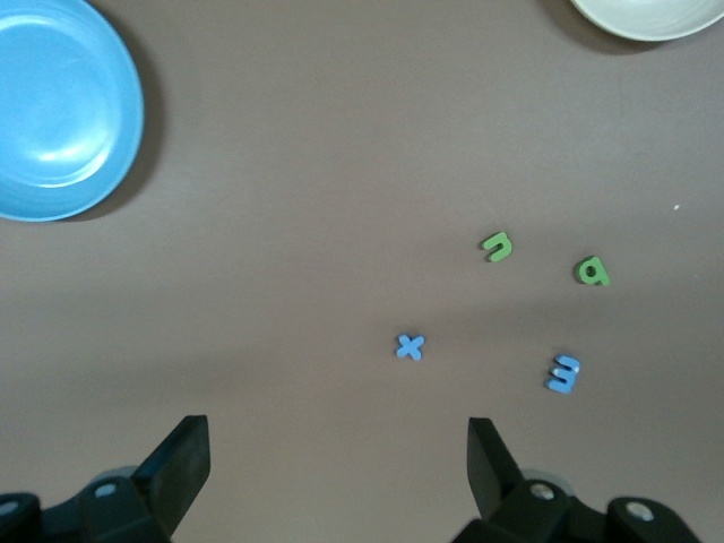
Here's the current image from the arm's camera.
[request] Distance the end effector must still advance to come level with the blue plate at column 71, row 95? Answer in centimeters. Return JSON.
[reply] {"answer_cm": 23.8}
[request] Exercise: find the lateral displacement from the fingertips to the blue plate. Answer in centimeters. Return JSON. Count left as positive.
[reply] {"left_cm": 25.0}
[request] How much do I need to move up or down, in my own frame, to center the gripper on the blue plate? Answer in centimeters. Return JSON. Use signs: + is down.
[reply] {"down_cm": -20.2}
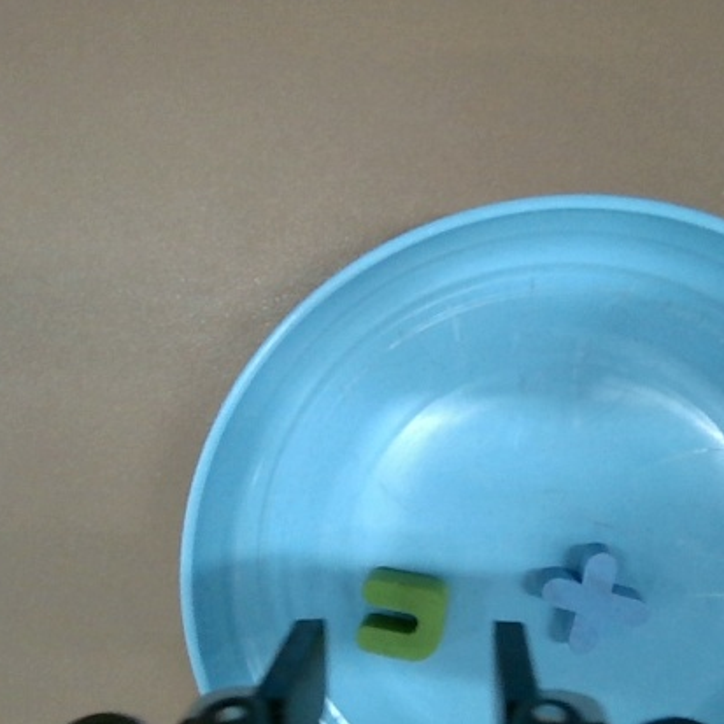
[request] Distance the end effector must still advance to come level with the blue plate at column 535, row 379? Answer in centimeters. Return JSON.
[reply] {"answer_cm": 2.7}
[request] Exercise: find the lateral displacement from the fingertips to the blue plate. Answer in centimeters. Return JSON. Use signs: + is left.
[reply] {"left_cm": -3.4}
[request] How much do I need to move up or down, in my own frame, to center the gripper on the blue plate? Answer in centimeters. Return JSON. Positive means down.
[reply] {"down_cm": -7.3}
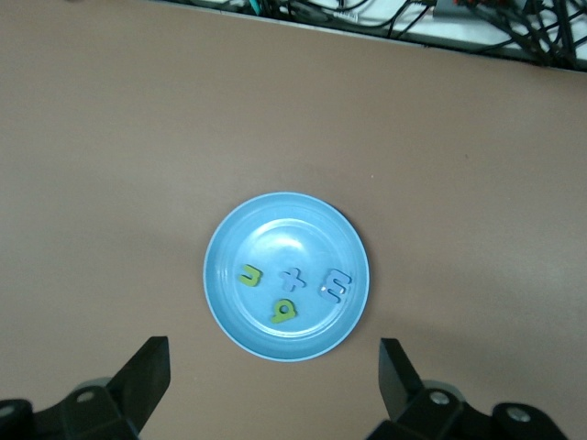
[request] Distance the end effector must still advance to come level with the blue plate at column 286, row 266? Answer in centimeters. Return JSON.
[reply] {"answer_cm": 27.5}
